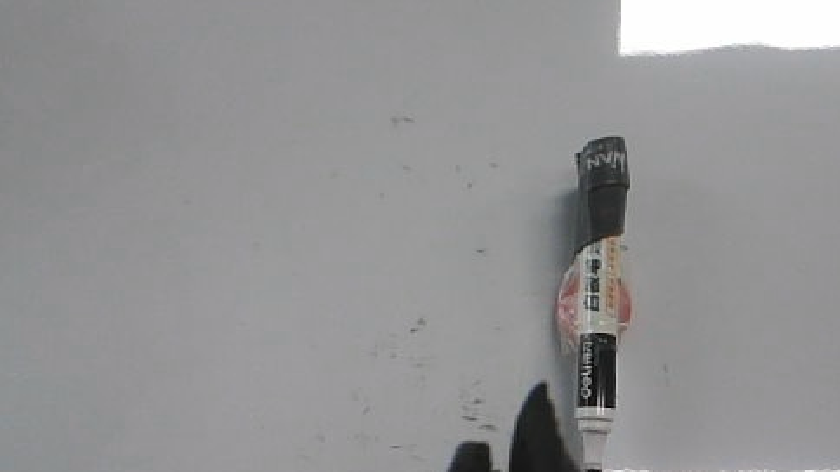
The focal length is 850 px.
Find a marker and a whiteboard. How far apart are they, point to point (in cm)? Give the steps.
Marker: at (596, 302), depth: about 32.2 cm
Whiteboard: at (219, 190), depth: about 36.1 cm
Gap across the image: about 16.3 cm
Depth gap = 36.1 - 32.2 = 3.9 cm
Straight-line distance = sqrt(gap across the image^2 + depth gap^2) = sqrt(16.3^2 + 3.9^2) = 16.8 cm
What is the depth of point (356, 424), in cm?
33.5
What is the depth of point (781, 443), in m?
0.332
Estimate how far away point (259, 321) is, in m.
0.346
